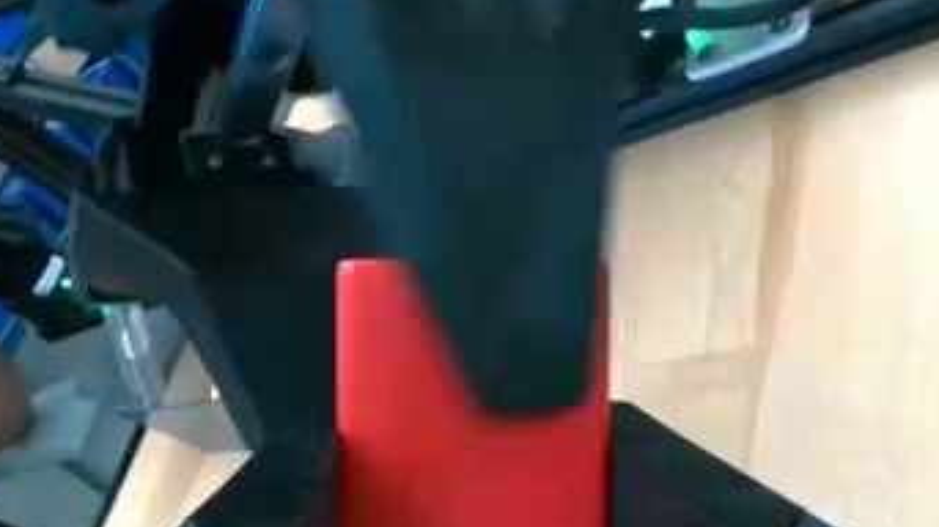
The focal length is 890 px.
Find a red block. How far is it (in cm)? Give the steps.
Location: (470, 487)
Endpoints: (339, 436), (608, 436)
Apparent span = 608 - 339 = 269 px
True span: about 2.8 cm
Depth = focal length * true span / apparent span = 890 * 2.8 / 269 = 9.3 cm
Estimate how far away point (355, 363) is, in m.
0.095
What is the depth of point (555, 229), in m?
0.081
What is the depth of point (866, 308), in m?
0.280
